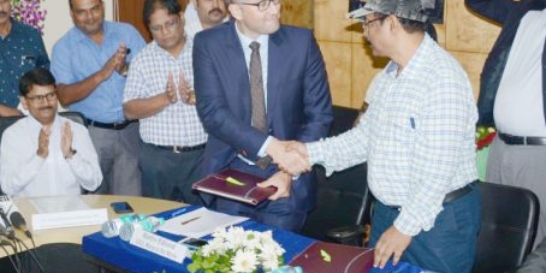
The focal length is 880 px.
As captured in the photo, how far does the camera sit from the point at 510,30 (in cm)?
454

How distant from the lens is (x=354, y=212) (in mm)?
4133

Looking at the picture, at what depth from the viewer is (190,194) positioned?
474 centimetres

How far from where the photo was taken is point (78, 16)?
512 centimetres

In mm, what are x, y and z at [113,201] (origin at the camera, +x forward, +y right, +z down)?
(3973, -722, 295)

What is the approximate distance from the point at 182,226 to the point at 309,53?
0.96 meters

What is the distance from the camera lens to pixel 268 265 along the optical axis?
9.49 feet

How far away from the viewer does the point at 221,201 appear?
398 centimetres

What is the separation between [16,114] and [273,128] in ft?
5.76

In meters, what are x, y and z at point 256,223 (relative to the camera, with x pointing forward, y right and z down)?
(3.58, -0.07, 0.35)

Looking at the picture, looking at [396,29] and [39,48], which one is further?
[39,48]

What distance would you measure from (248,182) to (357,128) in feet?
1.62

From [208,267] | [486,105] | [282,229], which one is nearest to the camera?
[208,267]

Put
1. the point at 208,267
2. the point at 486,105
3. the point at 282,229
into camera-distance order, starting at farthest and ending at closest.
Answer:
the point at 486,105 → the point at 282,229 → the point at 208,267

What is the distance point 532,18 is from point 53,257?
259 centimetres

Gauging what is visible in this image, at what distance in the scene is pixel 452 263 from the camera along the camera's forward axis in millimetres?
3243

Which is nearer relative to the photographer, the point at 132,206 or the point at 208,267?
the point at 208,267

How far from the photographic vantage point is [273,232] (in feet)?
11.3

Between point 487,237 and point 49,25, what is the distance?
3.67 metres

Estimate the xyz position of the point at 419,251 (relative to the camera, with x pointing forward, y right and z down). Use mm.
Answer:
(3259, 530, 420)

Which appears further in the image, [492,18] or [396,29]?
[492,18]

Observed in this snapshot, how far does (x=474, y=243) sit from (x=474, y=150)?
0.36 meters

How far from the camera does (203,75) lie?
3.86 meters
